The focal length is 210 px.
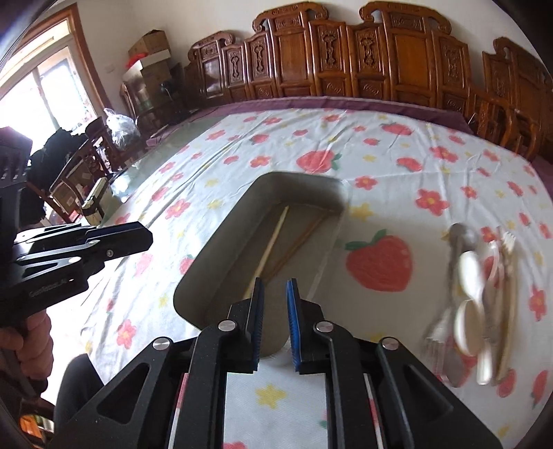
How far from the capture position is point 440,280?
6.97 inches

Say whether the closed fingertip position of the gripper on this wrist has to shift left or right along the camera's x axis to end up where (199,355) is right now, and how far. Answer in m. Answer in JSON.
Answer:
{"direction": "left", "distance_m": 0.026}

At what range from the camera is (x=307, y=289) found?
0.21m

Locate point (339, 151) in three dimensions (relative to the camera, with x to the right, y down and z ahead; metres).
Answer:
(0.123, -0.158, 0.376)

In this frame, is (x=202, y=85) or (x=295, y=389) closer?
(x=295, y=389)

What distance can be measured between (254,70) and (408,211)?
1430 mm

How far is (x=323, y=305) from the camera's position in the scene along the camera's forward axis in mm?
199

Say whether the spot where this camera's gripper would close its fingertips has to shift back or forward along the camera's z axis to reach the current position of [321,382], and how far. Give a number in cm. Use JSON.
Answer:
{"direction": "forward", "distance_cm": 2.1}

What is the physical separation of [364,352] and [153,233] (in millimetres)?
371

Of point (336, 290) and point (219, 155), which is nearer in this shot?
point (336, 290)

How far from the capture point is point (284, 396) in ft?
0.48

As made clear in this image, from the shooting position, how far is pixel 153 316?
228 millimetres

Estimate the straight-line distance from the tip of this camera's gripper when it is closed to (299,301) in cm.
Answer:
3.2

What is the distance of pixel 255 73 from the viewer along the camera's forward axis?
3.751ft

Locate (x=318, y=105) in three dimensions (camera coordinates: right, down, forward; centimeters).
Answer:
(21.5, -63.6, 90.7)

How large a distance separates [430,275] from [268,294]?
182 mm

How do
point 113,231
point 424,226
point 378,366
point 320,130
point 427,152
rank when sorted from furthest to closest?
1. point 320,130
2. point 427,152
3. point 424,226
4. point 113,231
5. point 378,366

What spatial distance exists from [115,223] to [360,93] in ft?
4.12

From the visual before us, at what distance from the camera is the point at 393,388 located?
44 millimetres

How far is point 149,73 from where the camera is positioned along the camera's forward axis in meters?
1.19

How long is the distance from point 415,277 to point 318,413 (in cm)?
16.7

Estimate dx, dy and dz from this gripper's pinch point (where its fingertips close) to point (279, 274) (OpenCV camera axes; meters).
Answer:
(0.003, 0.010, 0.104)

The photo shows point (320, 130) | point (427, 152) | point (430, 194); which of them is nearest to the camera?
point (430, 194)

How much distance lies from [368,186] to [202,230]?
0.26m

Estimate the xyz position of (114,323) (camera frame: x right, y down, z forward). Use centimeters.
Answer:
(-24.0, 13.5, 22.9)

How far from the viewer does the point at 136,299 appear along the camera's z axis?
0.820 feet
